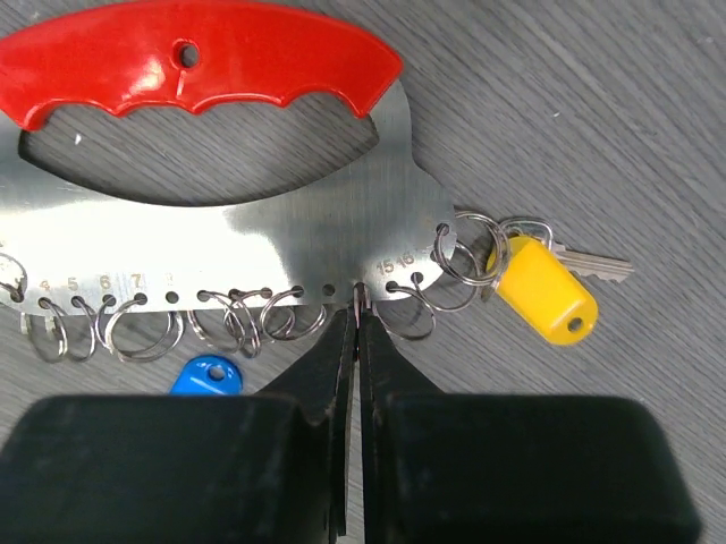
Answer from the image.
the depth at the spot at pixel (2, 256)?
13.7 centimeters
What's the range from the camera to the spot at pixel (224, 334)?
15.7 centimeters
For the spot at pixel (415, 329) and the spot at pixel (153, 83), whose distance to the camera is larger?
The spot at pixel (415, 329)
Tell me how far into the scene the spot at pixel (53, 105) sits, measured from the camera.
12.5 centimeters
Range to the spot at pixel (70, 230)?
13.7 centimeters
